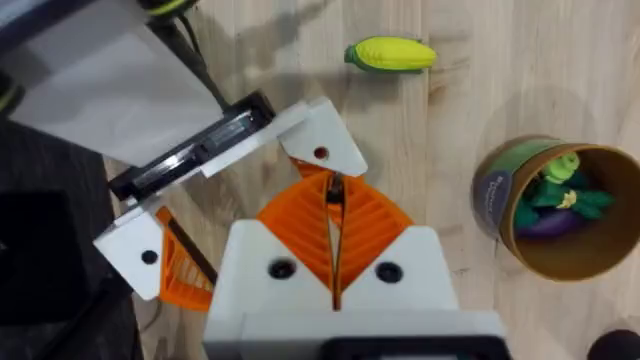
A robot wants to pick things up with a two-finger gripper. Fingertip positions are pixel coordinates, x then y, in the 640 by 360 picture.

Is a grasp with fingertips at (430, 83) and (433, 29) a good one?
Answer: No

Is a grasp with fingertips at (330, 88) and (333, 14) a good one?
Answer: No

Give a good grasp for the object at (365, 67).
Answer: [[386, 83], [389, 28]]

